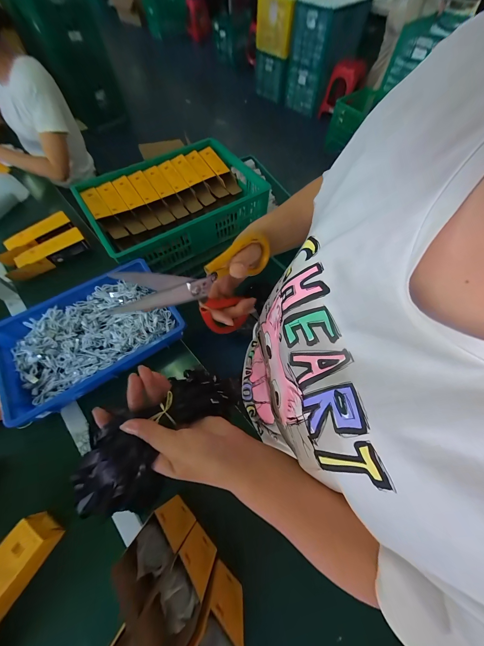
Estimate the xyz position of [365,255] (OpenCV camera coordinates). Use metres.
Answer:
(0.097, -0.052, 0.182)

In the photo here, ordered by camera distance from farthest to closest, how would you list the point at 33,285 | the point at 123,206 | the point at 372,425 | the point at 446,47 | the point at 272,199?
the point at 272,199
the point at 123,206
the point at 33,285
the point at 446,47
the point at 372,425

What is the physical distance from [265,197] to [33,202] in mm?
950

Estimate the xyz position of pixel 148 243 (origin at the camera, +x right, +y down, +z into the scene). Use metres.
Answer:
(-0.312, -0.266, 0.780)

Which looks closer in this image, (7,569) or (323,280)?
(323,280)

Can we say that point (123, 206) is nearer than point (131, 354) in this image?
No

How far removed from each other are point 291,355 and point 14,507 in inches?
30.40

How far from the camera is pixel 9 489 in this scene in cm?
55.1

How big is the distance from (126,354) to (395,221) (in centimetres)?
61.8

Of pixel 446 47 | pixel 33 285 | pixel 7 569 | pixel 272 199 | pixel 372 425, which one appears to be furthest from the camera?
pixel 272 199

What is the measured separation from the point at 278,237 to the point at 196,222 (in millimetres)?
601

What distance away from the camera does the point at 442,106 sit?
16.4 centimetres

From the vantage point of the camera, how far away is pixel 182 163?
1.03 metres

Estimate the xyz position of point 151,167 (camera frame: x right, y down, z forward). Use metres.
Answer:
(-0.388, -0.664, 0.999)

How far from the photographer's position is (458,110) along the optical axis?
0.16m

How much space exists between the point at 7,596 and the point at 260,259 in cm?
70.8

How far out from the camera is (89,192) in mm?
932

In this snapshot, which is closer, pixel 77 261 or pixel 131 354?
pixel 131 354

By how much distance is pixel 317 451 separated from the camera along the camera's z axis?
18.1 cm

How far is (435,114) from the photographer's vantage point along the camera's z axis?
166 millimetres

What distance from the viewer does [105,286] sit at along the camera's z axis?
67.7 centimetres

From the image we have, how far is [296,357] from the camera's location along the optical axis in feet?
0.68

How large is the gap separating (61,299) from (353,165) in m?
0.75
